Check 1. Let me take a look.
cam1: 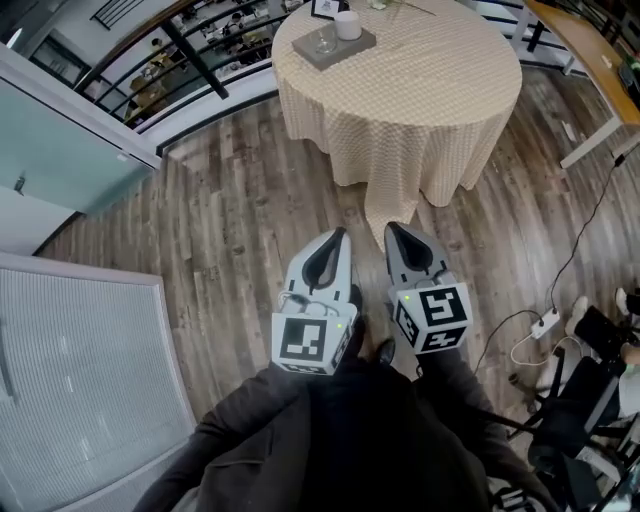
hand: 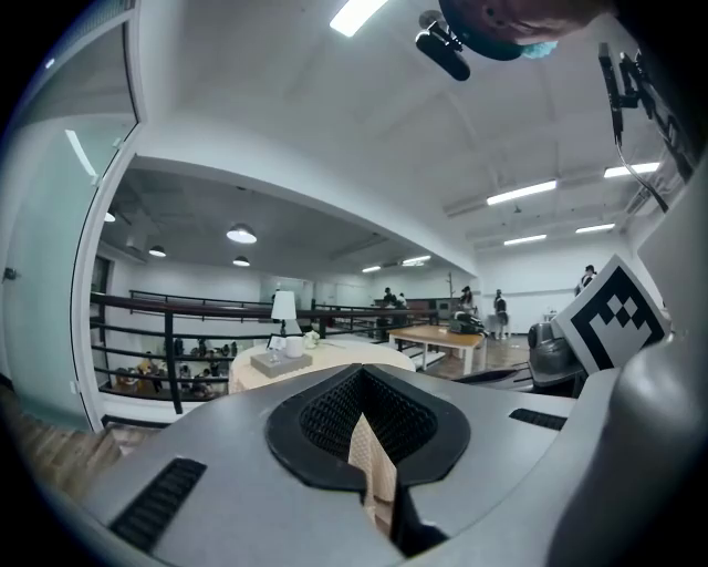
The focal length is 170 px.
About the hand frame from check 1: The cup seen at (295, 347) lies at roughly 0.7 m from the camera.
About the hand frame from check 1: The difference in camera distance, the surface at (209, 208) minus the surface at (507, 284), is -1.4 m.
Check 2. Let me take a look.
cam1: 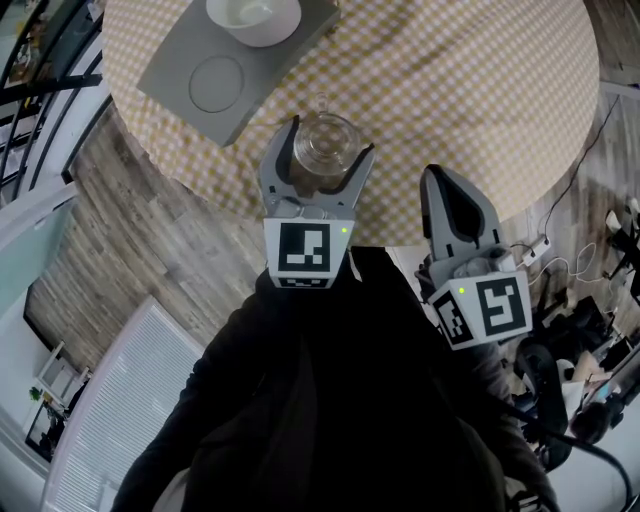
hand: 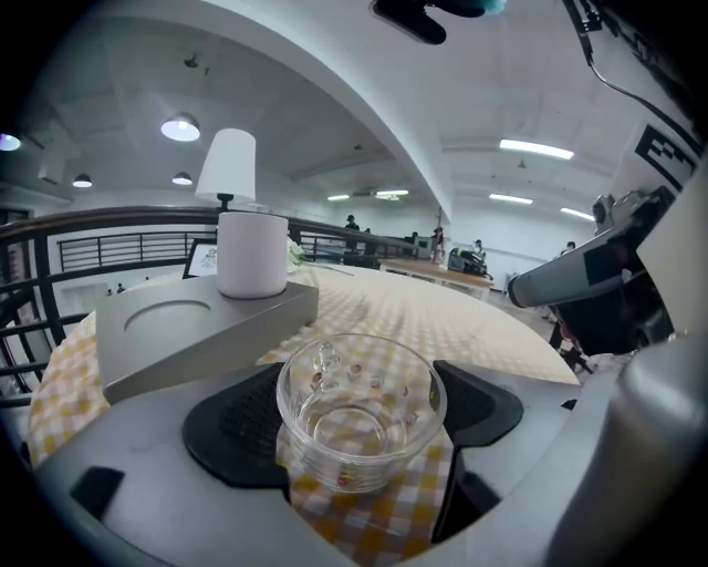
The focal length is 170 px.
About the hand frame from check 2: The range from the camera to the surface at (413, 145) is 1.9 m.
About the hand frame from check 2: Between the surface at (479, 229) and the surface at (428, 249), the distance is 3.3 m.
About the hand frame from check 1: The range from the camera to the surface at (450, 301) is 3.2 m.
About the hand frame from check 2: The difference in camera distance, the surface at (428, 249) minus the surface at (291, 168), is -1.3 m.
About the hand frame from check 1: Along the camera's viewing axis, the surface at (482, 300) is 5.1 m out.
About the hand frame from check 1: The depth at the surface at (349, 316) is 1.8 m.
